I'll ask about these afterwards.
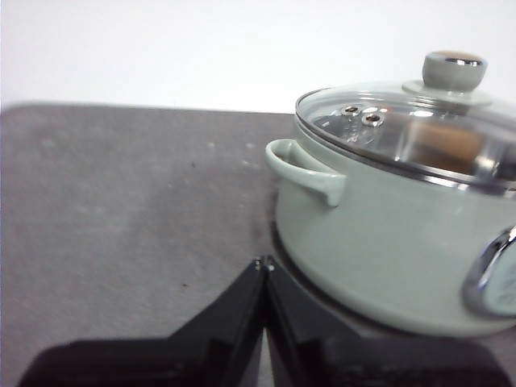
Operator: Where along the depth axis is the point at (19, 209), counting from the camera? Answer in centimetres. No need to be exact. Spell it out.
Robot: Thirty-eight centimetres
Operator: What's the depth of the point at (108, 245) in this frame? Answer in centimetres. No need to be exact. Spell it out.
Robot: Thirty-four centimetres
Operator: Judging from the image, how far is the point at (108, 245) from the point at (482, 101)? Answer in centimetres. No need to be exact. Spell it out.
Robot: Thirty-three centimetres
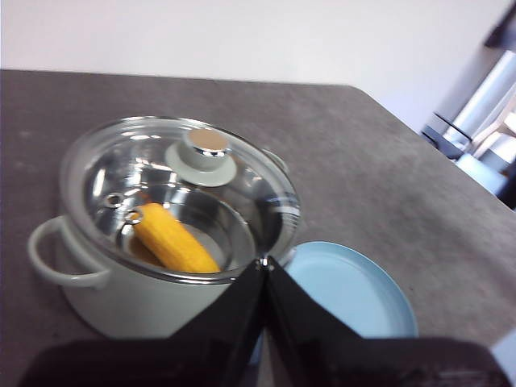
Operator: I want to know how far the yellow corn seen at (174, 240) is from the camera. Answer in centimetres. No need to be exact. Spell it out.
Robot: Thirty-eight centimetres
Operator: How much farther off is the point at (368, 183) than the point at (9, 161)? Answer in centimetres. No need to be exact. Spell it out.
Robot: Twenty-six centimetres
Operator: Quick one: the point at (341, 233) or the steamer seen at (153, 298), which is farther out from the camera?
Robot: The point at (341, 233)
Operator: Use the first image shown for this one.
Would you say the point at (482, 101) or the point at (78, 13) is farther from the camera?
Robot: The point at (78, 13)
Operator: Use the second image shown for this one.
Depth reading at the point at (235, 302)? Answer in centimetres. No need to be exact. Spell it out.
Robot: Nine centimetres
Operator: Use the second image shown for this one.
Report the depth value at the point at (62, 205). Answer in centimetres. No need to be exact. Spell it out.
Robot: Thirty centimetres
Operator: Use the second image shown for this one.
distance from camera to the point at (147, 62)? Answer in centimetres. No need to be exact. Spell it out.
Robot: Seventy-nine centimetres
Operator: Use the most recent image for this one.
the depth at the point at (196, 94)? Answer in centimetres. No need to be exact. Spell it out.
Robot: Eighty centimetres
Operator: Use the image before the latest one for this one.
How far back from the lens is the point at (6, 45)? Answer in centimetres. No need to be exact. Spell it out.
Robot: Sixty-six centimetres
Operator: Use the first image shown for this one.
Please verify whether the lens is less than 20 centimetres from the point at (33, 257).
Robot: No
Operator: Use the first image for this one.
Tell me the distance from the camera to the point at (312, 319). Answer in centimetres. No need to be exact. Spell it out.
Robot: Nine centimetres
